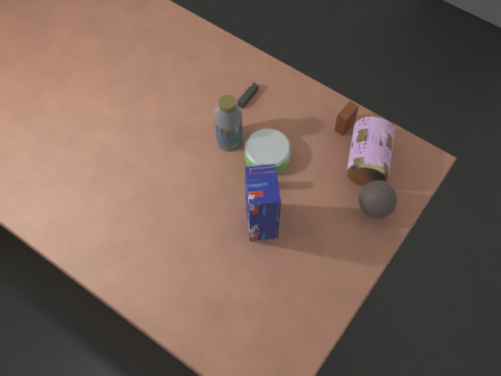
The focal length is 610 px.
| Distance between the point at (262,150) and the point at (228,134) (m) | 0.07 |
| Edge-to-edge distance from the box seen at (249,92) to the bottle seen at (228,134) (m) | 0.05 |
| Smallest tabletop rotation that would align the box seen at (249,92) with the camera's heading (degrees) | 35 |
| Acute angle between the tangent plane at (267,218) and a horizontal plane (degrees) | 90 |
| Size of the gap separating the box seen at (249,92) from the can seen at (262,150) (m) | 0.07 |
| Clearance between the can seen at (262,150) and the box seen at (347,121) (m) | 0.10 |
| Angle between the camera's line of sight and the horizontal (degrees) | 62 |
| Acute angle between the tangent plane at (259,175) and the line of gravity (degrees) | 90 |
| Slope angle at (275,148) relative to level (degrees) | 0 |
